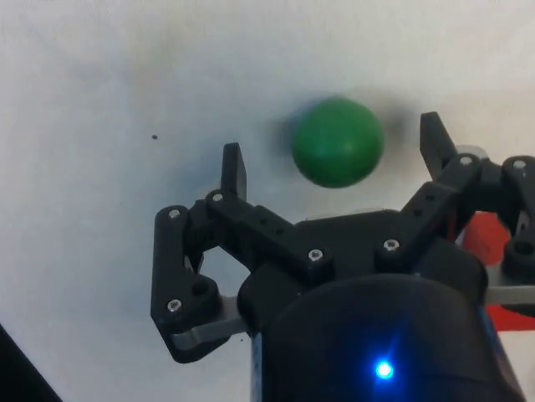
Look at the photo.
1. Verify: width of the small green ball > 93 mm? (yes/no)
no
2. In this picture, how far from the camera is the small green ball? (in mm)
225
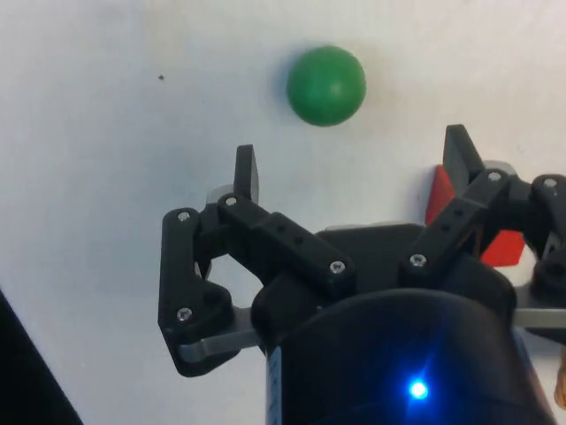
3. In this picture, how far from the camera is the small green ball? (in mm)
279
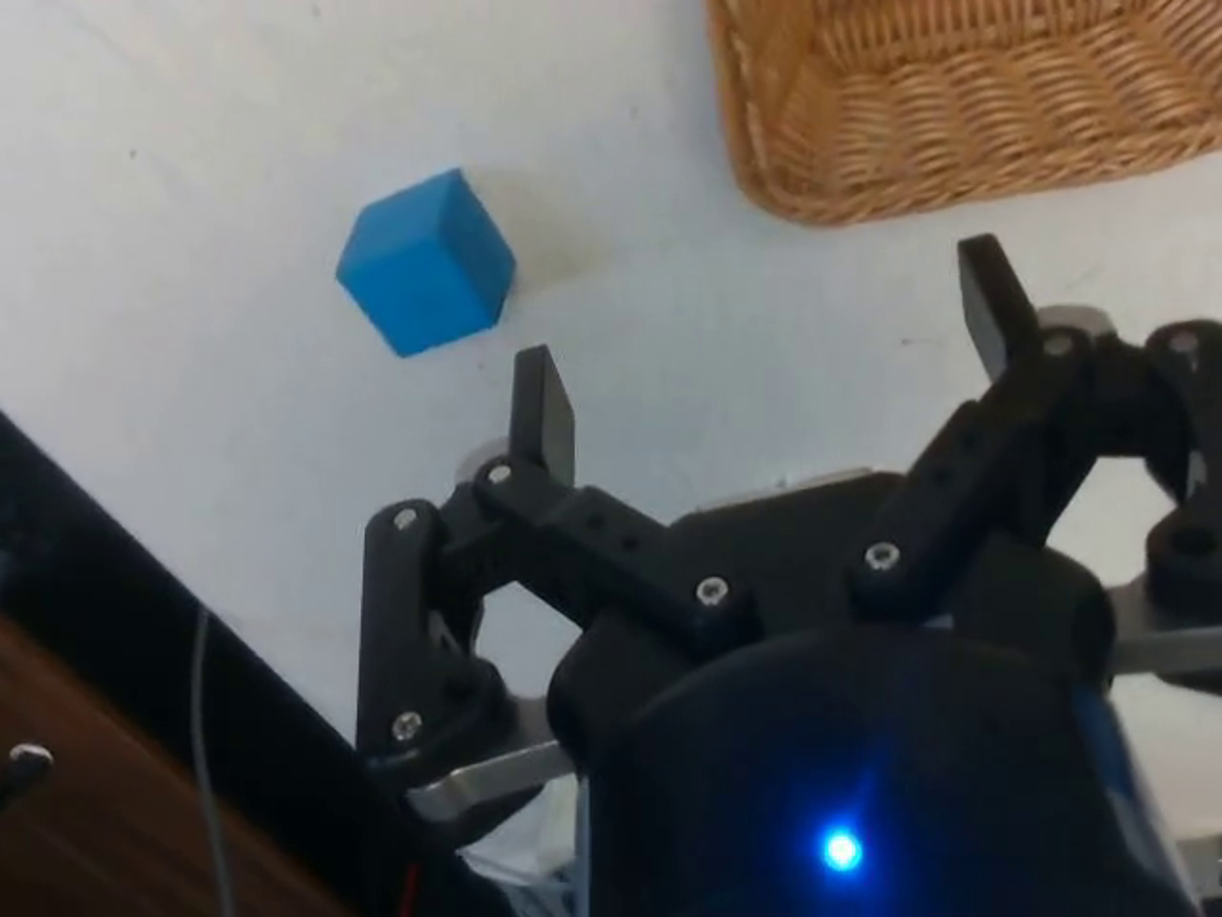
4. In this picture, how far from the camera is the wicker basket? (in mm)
427
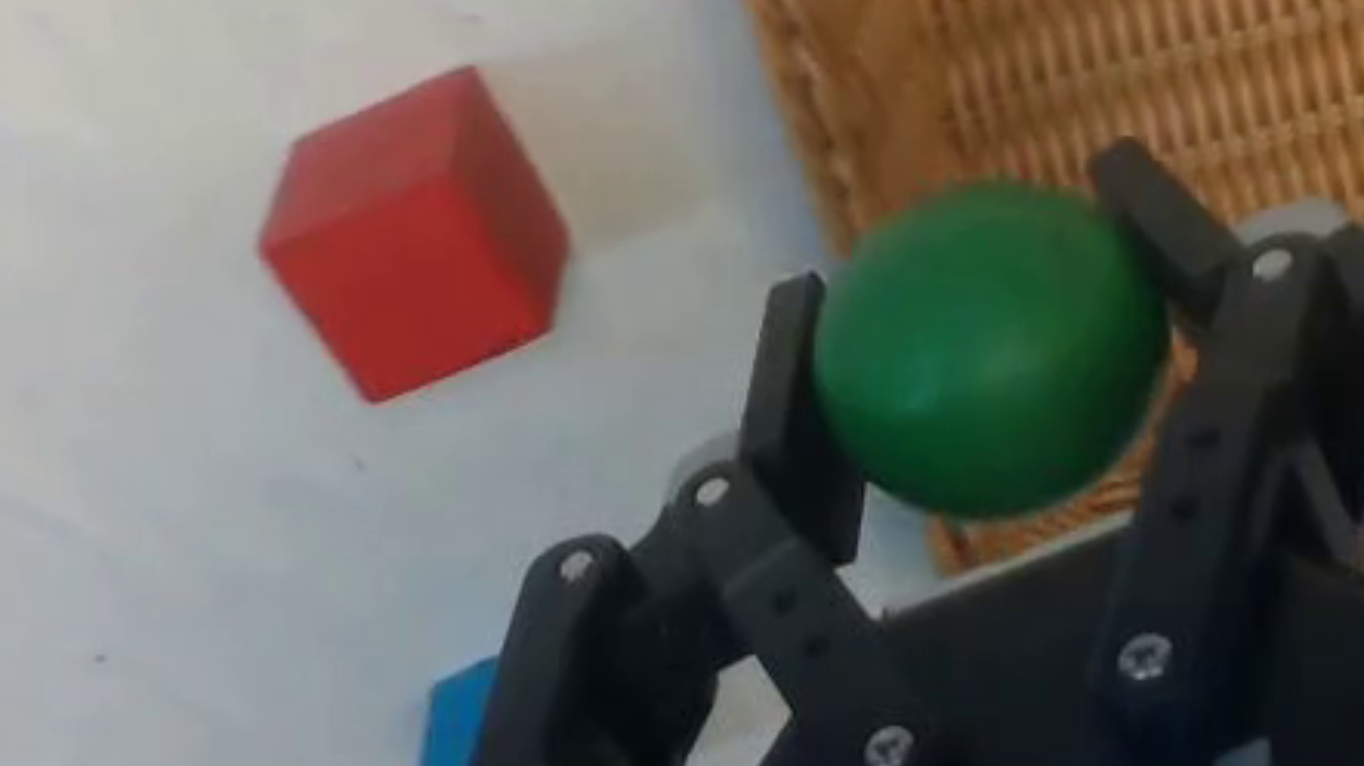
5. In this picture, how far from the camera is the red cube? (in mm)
411
